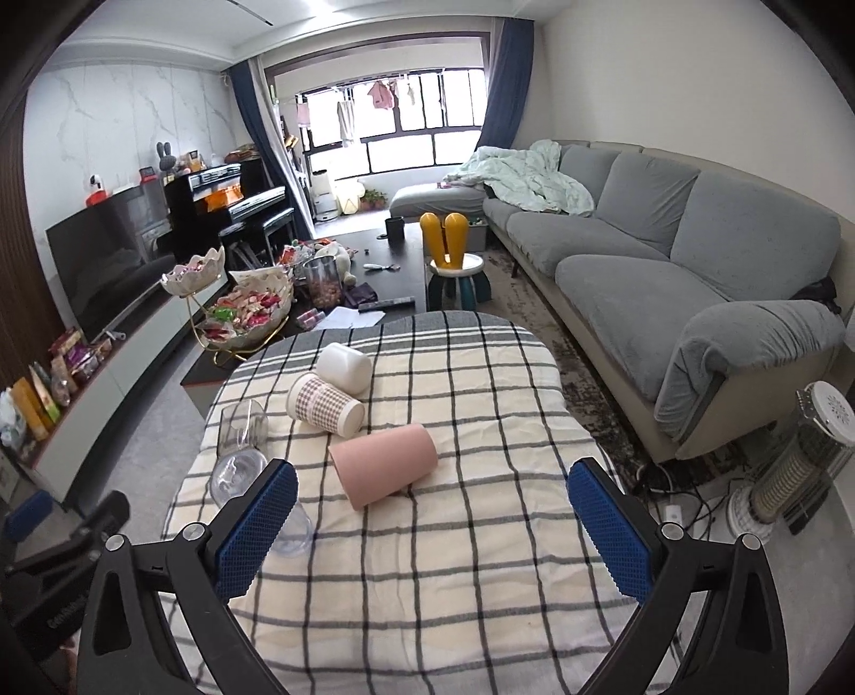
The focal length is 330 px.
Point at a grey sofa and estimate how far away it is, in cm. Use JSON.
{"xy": [668, 257], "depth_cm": 116.0}
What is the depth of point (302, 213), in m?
2.926
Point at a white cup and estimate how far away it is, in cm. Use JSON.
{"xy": [345, 368], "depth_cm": 45.4}
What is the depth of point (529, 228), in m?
1.420
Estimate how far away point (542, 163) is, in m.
2.061
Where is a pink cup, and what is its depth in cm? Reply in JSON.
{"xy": [383, 464], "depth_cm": 31.7}
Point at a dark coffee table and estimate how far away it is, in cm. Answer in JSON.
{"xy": [396, 257], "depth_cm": 123.4}
